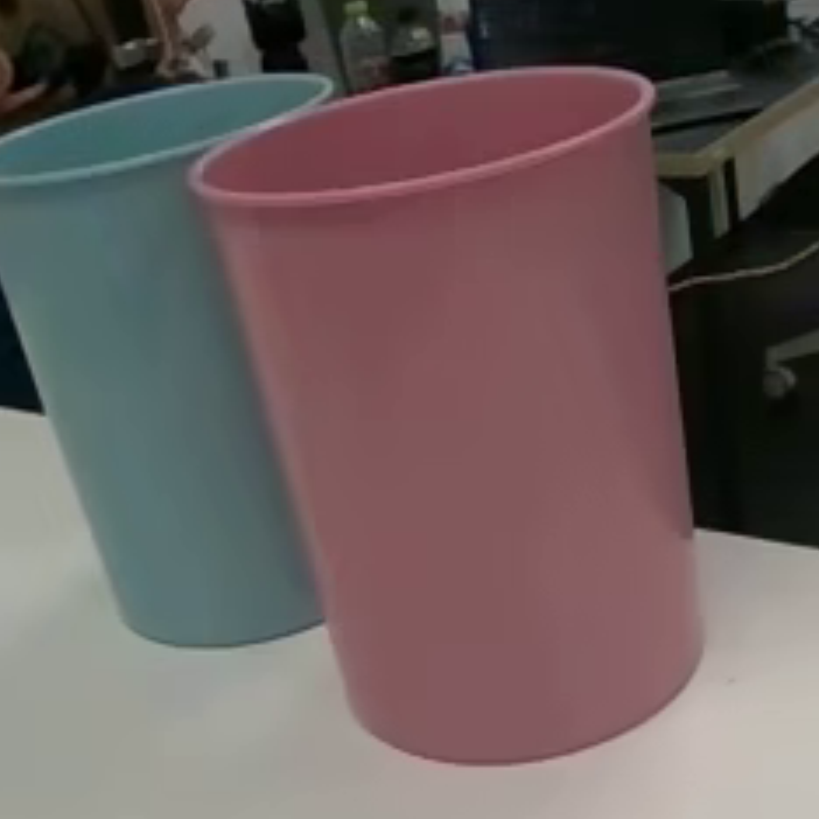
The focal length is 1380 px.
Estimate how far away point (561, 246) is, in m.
0.431
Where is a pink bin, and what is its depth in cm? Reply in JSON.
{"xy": [463, 362], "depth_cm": 43.6}
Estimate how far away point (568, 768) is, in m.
0.493
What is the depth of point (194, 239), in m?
0.537
